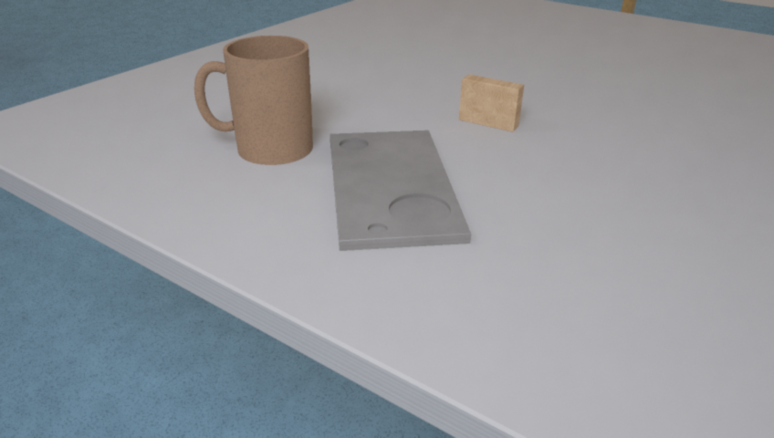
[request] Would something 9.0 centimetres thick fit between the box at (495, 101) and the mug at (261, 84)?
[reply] yes
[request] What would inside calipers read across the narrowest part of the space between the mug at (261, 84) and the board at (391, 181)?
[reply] about 1.8 centimetres
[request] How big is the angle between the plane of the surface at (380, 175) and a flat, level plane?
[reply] about 0 deg
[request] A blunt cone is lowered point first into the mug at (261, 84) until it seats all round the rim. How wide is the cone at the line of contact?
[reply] about 7.2 centimetres
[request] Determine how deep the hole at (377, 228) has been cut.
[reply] about 0.3 centimetres
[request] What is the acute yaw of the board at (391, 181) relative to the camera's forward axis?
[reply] about 7 deg
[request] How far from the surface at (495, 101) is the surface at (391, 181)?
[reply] about 18.1 centimetres
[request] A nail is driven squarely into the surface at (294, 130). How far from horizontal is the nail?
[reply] about 1 deg
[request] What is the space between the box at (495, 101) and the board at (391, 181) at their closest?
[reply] about 6.1 centimetres
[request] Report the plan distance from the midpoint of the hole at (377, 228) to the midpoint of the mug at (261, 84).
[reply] about 19.5 centimetres
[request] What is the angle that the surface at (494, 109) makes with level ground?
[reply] about 90 deg
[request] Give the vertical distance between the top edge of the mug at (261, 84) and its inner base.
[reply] about 9.7 centimetres
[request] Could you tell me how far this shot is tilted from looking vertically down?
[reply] about 58 deg
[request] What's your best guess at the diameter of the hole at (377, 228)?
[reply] about 1.6 centimetres
